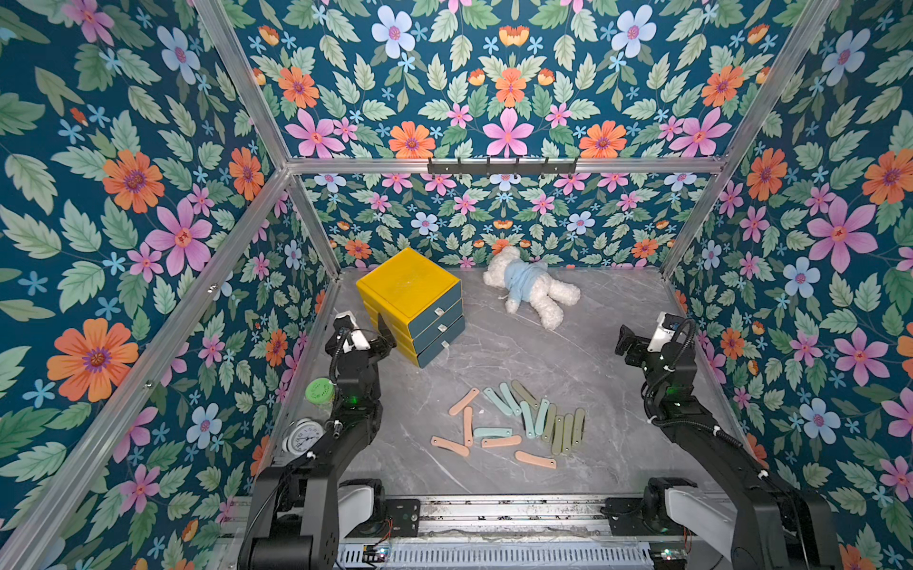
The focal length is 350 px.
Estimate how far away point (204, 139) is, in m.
0.71
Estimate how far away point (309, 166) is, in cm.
94.6
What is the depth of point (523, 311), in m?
1.10
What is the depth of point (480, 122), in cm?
86.8
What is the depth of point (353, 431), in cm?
58.1
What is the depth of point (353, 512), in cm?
57.7
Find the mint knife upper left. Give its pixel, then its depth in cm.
(495, 399), 92.1 cm
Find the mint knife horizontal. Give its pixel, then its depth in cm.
(479, 433), 86.8 cm
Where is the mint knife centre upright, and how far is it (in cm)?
(529, 429), 86.8 cm
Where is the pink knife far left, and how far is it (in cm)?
(440, 442), 85.3 cm
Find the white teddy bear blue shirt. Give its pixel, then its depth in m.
(522, 280), 1.073 m
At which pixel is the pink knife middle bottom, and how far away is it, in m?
(486, 442), 0.851 m
